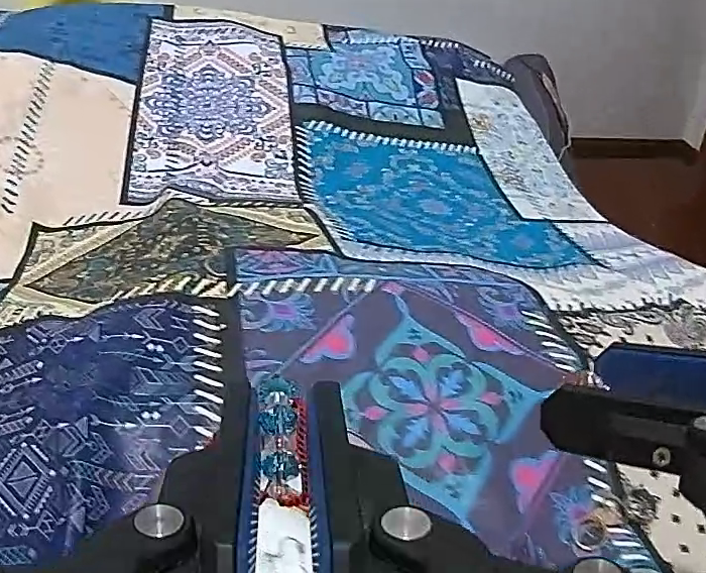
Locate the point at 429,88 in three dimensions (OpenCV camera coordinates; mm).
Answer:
(100, -251, 759)

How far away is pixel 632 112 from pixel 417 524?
221.9 centimetres

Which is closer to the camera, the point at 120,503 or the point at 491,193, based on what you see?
the point at 120,503

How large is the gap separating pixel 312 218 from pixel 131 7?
1.430 feet

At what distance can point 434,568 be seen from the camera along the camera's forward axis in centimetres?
7.0

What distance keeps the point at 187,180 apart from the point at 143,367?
28.8 centimetres

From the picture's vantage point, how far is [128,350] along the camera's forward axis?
0.295 m

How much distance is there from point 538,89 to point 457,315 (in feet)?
4.537

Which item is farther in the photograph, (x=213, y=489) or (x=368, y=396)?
(x=368, y=396)

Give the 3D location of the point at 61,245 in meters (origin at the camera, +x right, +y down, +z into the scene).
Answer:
(-0.232, -0.031, 0.455)

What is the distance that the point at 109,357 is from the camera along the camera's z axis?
0.289 metres

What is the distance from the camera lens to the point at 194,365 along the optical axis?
0.999 ft

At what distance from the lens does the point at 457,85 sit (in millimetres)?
781

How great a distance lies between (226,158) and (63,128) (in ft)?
0.548

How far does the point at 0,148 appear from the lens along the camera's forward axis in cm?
49.0

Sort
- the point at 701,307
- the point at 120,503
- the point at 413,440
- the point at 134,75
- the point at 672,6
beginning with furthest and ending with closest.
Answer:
1. the point at 672,6
2. the point at 134,75
3. the point at 701,307
4. the point at 413,440
5. the point at 120,503

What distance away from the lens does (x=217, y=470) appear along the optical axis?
3.55 inches

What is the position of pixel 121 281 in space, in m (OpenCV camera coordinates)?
(-0.145, -0.002, 0.370)

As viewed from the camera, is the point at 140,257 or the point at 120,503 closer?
the point at 120,503

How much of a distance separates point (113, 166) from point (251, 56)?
243 mm

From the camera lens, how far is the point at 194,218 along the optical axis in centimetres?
44.5

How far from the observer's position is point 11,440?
9.88 inches

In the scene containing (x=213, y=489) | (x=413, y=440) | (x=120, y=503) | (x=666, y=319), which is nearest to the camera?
(x=213, y=489)
